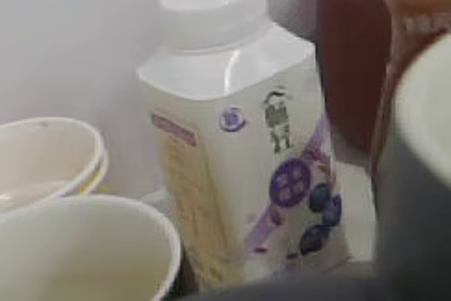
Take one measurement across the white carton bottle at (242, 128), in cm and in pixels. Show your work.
Real size: about 6.6 cm
Edge pixels: (159, 154), (322, 105)
Size in pixels = sqrt((322 - 159)^2 + (154 - 105)^2) = 170 px
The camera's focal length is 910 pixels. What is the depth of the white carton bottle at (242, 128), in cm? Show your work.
Depth = focal length * real size / size in pixels = 910 * 6.6 / 170 = 35.3 cm
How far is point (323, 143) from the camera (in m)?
0.35
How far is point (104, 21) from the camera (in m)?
0.42
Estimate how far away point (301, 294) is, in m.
0.08
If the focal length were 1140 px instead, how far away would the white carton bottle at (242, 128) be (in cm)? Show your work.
Depth = focal length * real size / size in pixels = 1140 * 6.6 / 170 = 44.3 cm
